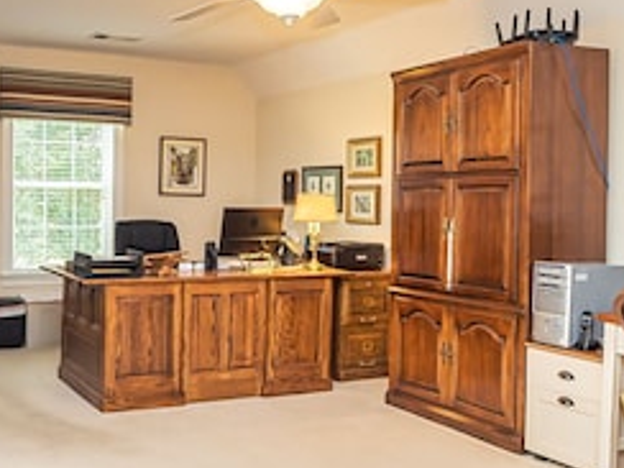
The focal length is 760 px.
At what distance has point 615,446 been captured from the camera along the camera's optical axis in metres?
3.62

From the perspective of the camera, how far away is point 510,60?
13.4 feet

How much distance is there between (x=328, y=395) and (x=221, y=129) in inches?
119

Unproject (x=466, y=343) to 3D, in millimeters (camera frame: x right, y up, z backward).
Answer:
(763, -584, -4384)

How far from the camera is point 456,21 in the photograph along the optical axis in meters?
5.07

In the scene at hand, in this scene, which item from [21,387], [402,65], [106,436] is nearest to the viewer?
[106,436]

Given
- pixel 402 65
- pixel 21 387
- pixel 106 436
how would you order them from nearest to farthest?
pixel 106 436 → pixel 21 387 → pixel 402 65

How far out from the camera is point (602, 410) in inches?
144

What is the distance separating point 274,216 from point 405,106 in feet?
5.62

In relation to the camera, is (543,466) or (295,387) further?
(295,387)

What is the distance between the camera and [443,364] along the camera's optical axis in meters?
4.50

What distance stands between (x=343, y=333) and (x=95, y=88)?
291 centimetres

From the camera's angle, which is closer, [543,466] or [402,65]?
[543,466]

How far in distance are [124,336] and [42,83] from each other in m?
2.73

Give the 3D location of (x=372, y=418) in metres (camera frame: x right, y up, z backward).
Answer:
(0.29, -1.03, -4.49)

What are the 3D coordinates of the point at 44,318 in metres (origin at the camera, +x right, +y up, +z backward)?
(-2.25, -0.72, -6.10)

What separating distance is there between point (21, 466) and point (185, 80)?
4346 mm

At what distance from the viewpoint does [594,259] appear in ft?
14.4

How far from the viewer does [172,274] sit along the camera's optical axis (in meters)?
4.51

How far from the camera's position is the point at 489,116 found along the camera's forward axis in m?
4.19

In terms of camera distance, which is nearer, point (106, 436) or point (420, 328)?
point (106, 436)

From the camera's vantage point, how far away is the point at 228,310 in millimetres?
4629

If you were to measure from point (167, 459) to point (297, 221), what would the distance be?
9.42 feet
